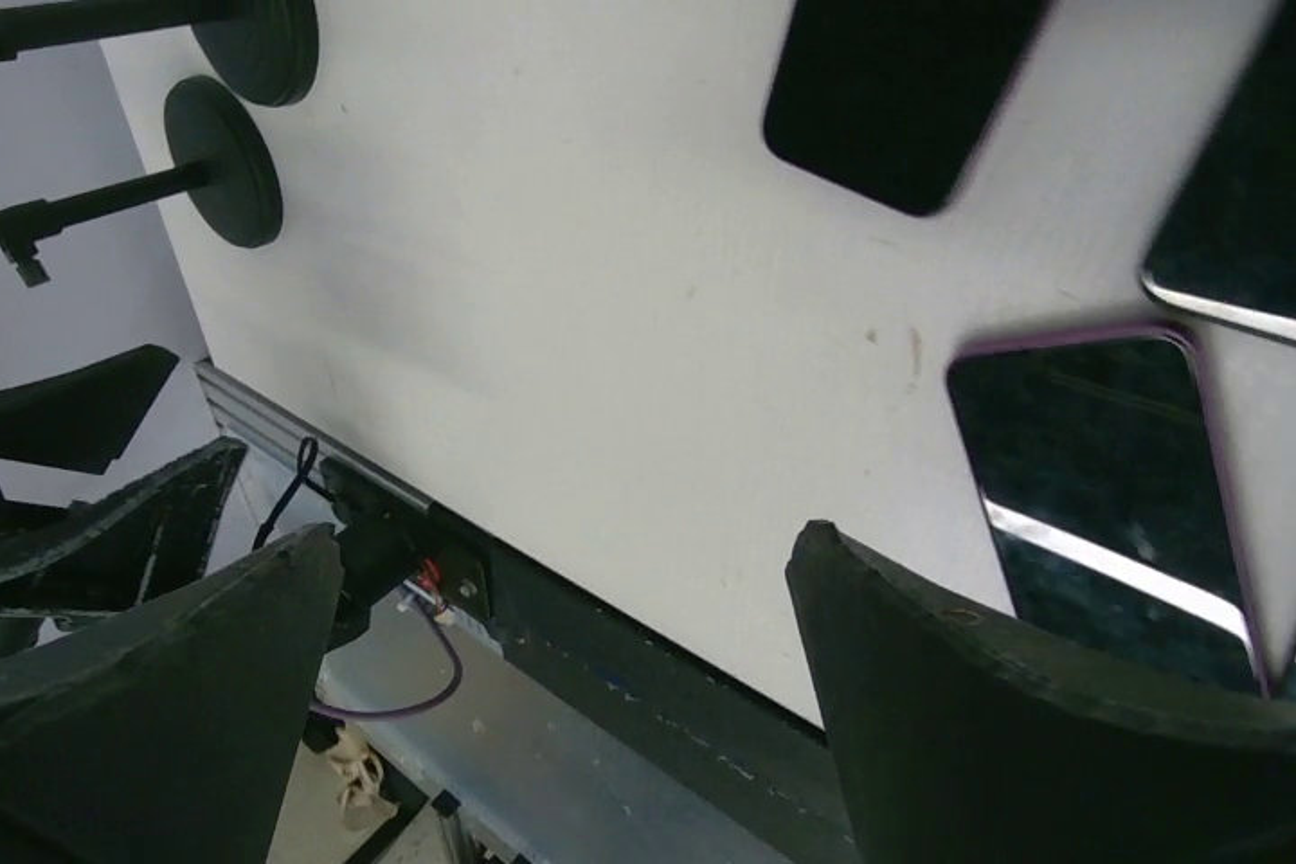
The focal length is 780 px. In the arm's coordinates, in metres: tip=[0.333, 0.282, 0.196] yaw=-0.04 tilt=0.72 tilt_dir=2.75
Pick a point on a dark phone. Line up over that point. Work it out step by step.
Dark phone: pixel (1241, 265)
Where the gripper would land: (914, 240)
Error right in the picture ≈ 0.084 m
Error up in the picture ≈ 0.016 m, after correcting for the viewing angle (in raw pixels, the point is below the landing spot)
Picture right, in the arm's axes = (cos(yaw), sin(yaw)) = (cos(-0.04), sin(-0.04)) = (0.999, -0.040)
Picture up, in the arm's axes = (-sin(yaw), cos(yaw)) = (0.040, 0.999)
Move = error right × picture right + error up × picture up = 0.084 × (0.999, -0.040) + 0.016 × (0.040, 0.999) = (0.085, 0.013) m
Goal = tip + move = (0.333, 0.282) + (0.085, 0.013) = (0.418, 0.295) m
Distance to move = √(0.085² + 0.013²) = 0.086 m
Lined up before the move (within 0.02 m)? 0.086 ≥ 0.02, so no
